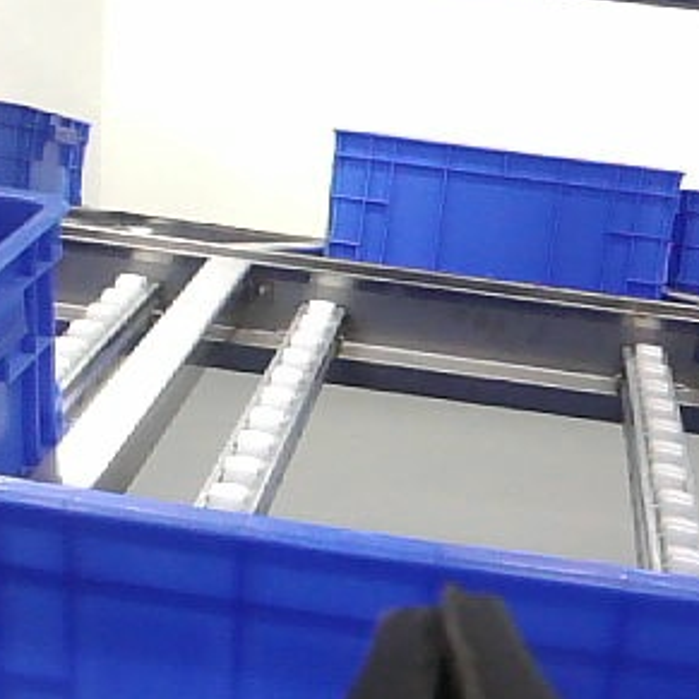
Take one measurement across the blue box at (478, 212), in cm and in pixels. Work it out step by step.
Physical size ~ 42.4 cm
Edge pixels: (332, 194), (671, 236)
Size in the image = sqrt((671 - 332)**2 + (236 - 194)**2) = 342 px
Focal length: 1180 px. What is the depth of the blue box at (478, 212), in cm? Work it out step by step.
Depth = focal length * physical size / size in the image = 1180 * 42.4 / 342 = 146.3 cm
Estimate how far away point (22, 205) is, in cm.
73.9
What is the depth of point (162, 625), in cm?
44.5
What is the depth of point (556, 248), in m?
1.476
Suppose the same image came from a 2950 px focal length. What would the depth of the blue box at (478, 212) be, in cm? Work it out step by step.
Depth = focal length * physical size / size in the image = 2950 * 42.4 / 342 = 365.7 cm
